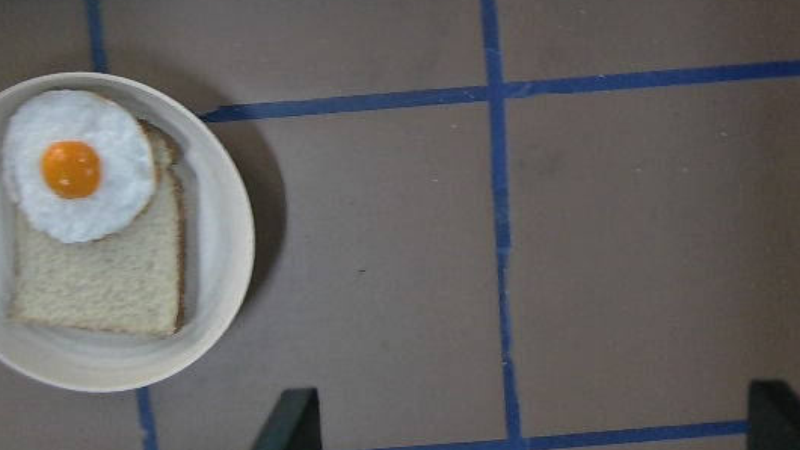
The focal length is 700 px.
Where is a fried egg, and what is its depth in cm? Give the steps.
Position in the image: (76, 154)
Edges: (3, 166), (153, 166)
Size in the image = 153 − 3 = 150 px
Actual size ≈ 8.2 cm
Distance = focal length × actual size ÷ size in the image = 700 × 8.2 ÷ 150 = 38.3 cm
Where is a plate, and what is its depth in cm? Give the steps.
Position in the image: (73, 358)
Edges: (122, 77), (122, 388)
Size in the image = 388 − 77 = 311 px
Actual size ≈ 18.9 cm
Distance = focal length × actual size ÷ size in the image = 700 × 18.9 ÷ 311 = 42.5 cm
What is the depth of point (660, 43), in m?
0.422
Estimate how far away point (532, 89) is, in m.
0.421
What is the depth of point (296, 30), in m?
0.405
